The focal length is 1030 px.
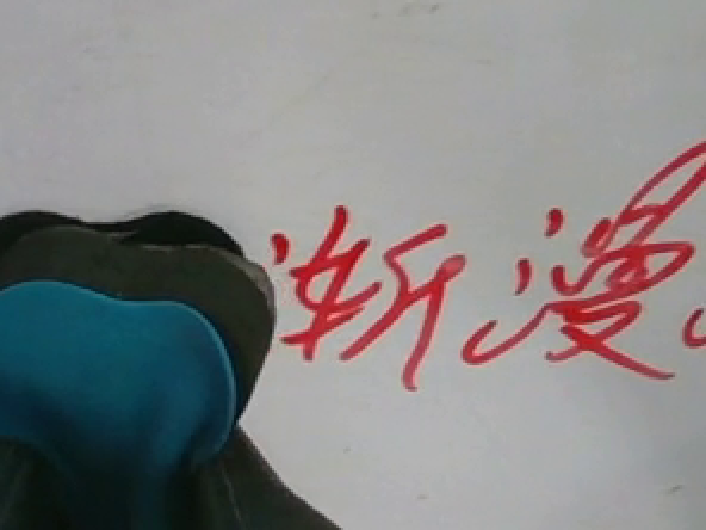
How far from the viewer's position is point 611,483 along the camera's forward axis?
0.189 m

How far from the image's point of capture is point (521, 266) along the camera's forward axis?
0.151 meters

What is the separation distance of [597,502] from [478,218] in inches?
2.88

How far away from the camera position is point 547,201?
0.475 ft

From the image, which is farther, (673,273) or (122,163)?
(673,273)

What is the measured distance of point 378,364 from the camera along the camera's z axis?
0.517ft

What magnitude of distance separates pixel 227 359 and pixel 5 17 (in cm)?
4.6

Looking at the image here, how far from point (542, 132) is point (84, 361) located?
6.5cm

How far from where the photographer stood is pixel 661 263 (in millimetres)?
156

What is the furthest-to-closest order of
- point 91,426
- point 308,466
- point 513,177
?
1. point 308,466
2. point 513,177
3. point 91,426

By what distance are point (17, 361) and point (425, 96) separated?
0.193 ft

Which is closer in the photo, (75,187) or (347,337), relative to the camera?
(75,187)

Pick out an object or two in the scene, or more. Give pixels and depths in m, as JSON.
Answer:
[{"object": "round eraser", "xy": [89, 378], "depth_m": 0.114}, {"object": "red handwriting", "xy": [614, 270], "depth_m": 0.155}]

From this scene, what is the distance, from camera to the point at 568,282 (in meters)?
0.155

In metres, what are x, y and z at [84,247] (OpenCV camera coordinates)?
(-0.032, -0.002, 0.119)

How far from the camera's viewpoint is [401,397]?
0.164 meters

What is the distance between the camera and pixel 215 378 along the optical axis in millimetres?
115

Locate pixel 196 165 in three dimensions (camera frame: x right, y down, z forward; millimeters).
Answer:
(-20, -12, 128)
